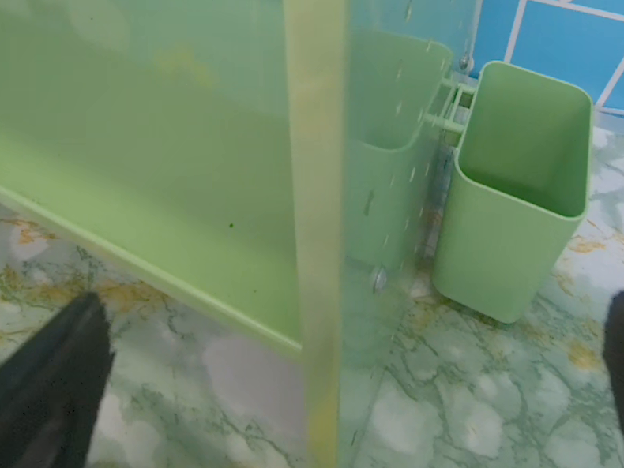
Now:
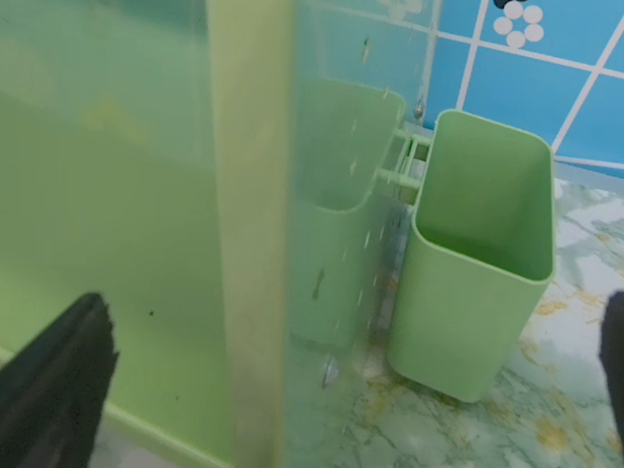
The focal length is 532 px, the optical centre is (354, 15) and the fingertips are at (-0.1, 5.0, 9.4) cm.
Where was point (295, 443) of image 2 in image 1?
[350, 345]
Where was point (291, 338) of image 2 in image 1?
[347, 260]
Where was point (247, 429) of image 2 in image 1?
[311, 328]
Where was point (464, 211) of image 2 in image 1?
[505, 155]
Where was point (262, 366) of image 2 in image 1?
[324, 281]
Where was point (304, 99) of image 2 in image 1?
[356, 59]
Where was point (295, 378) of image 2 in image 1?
[350, 293]
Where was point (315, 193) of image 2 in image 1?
[365, 133]
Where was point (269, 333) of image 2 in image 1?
[330, 255]
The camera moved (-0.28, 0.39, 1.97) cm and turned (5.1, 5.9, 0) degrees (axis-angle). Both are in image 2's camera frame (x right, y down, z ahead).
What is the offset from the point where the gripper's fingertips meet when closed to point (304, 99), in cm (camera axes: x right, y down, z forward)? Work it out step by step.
Match in image 1: (356, 59)
Lens distortion: small
Without the rotation = (356, 59) rotated by (-5.1, -5.9, 0) degrees = (301, 108)
Shift in y = 108 - 99 = 9 px, too small to triangulate
Estimated depth ≈ 8.0 cm
Right of the camera = (x - centre x) × depth / focal length = (304 - 354) × 8.0 / 532 = -0.8 cm
Down from the camera = (y - centre y) × depth / focal length = (99 - 15) × 8.0 / 532 = 1.3 cm
Offset = (right, down, depth) - fingertips = (-0.8, 1.3, 8.0) - (-0.1, 5.0, 9.4) = (-0.7, -3.7, -1.4) cm
Between the fingers? no
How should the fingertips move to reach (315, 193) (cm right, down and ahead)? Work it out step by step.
Match in image 1: (365, 133)
Lens distortion: small, but non-square pixels can throw off triangulation
Estimated depth ≈ 10.0 cm
Right of the camera = (x - centre x) × depth / focal length = (315 - 354) × 10.0 / 532 = -0.7 cm
Down from the camera = (y - centre y) × depth / focal length = (193 - 15) × 10.0 / 532 = 3.3 cm
Offset = (right, down, depth) - fingertips = (-0.7, 3.3, 10.0) - (-0.1, 5.0, 9.4) = (-0.6, -1.7, 0.6) cm
Between the fingers? maybe
